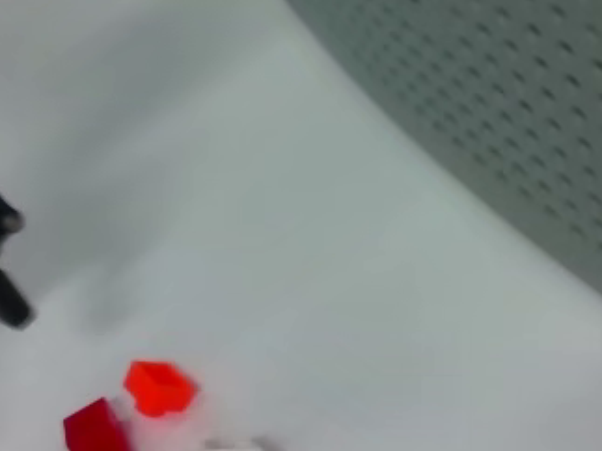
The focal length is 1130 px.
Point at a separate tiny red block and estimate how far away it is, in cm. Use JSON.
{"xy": [159, 388], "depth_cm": 34.5}
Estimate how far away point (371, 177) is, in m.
0.390
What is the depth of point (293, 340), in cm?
35.5
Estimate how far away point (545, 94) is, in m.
0.265
